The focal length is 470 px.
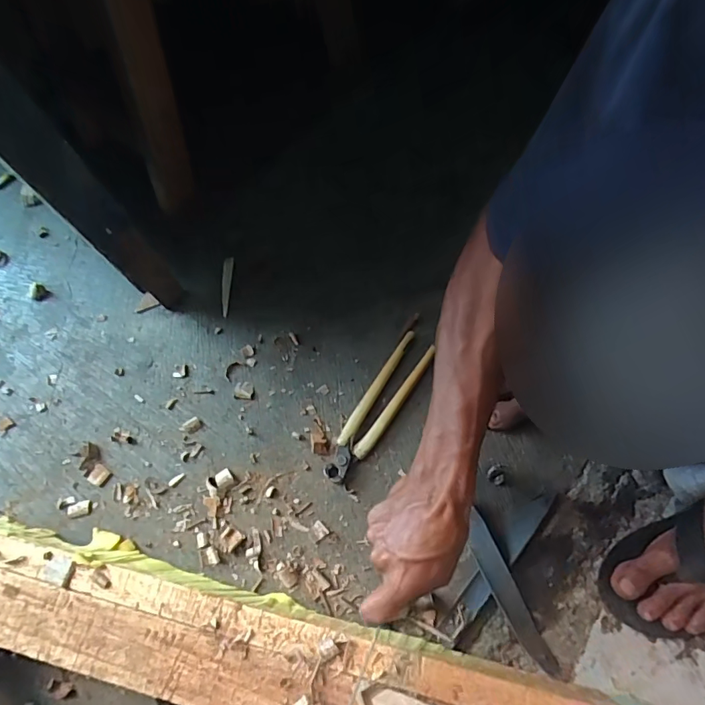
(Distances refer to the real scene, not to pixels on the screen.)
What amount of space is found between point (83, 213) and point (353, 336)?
0.35 m

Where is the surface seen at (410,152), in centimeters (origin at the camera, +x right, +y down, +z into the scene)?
(9.3, -32.0, 74.7)

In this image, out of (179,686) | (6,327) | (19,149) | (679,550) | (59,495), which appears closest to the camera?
(19,149)

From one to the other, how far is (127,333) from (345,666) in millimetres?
506

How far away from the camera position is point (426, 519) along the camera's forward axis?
39.9 cm

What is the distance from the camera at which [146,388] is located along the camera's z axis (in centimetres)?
64.6

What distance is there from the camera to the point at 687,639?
0.51m

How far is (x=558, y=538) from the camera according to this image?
22.13 inches

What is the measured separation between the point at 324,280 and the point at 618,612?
580 mm

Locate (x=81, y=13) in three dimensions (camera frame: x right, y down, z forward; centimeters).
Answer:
(-34.8, -43.7, 60.0)

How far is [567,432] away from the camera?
59.7 cm

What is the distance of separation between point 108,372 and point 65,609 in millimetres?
297

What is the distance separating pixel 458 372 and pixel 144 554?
17.41 inches

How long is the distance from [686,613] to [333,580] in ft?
1.25

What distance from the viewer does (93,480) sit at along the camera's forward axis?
0.60 metres

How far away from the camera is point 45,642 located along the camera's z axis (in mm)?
464

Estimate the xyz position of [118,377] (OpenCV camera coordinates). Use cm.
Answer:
(-32.5, 3.4, 65.3)

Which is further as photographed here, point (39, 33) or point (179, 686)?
point (39, 33)

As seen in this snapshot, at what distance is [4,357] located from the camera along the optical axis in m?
0.67

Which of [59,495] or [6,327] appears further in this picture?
[6,327]

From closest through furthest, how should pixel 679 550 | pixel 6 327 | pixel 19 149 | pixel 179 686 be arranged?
pixel 19 149 < pixel 179 686 < pixel 679 550 < pixel 6 327

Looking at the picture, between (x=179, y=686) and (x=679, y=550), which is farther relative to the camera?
(x=679, y=550)

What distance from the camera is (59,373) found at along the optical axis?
656 mm
